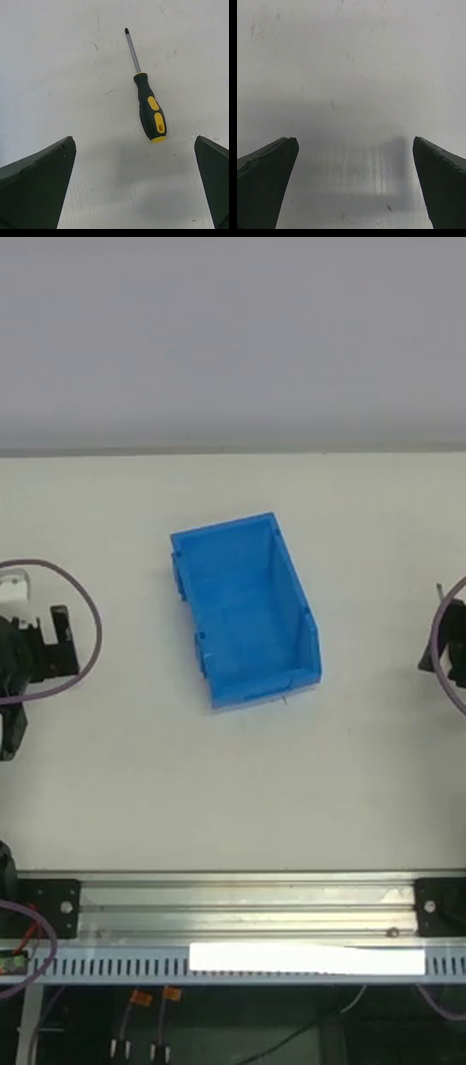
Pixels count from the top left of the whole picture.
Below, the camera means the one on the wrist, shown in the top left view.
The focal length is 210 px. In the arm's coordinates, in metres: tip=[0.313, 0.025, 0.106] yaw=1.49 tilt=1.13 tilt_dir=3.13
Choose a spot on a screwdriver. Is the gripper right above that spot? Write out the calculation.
Screwdriver: pixel (151, 112)
Spot straight below the gripper: (148, 150)
Gap right in the image: about 0.006 m
Gap up in the image: about 0.039 m
Image right, in the arm's axes = (cos(yaw), sin(yaw)) = (cos(1.49), sin(1.49)) = (0.081, 0.997)
Image up, in the arm's axes = (-sin(yaw), cos(yaw)) = (-0.997, 0.081)
Move = gap right * image right + gap up * image up = 0.006 * (0.081, 0.997) + 0.039 * (-0.997, 0.081) = (-0.038, 0.009) m
Goal = tip + move = (0.313, 0.025) + (-0.038, 0.009) = (0.275, 0.034) m
Length of the move = sqrt((-0.038)^2 + 0.009^2) = 0.039 m
Lined up (within 0.02 m)? 0.039 >= 0.02, so no
